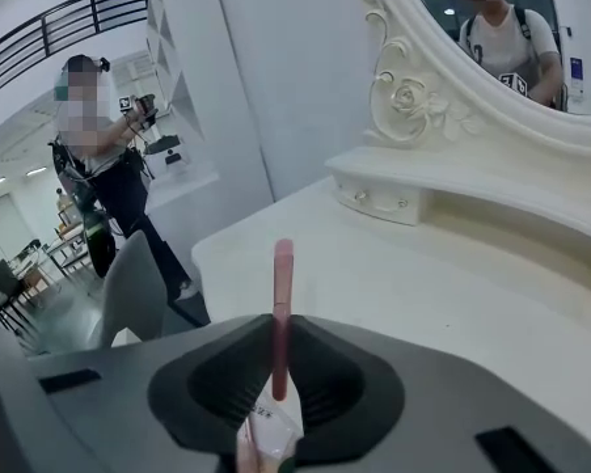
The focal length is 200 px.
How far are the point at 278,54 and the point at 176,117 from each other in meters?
1.036

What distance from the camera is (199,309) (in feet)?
3.919

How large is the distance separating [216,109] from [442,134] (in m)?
0.835

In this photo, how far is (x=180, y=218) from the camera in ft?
2.647

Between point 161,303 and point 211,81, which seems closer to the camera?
point 161,303

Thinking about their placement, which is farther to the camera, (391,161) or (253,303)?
(391,161)

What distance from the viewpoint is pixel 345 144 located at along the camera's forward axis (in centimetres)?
50.9

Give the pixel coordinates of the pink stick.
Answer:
[282,279]

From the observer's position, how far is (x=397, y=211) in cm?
30.1

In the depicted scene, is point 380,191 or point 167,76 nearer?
point 380,191

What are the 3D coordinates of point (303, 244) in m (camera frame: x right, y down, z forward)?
(0.013, 0.013, 0.328)

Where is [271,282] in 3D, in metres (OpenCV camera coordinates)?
(-0.032, 0.064, 0.271)

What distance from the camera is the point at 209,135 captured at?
74.7 cm

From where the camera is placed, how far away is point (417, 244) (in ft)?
0.878

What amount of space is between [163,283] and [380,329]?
2.251 feet

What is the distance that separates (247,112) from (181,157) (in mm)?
1377

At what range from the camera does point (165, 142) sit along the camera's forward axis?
1645mm

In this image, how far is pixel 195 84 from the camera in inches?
24.52
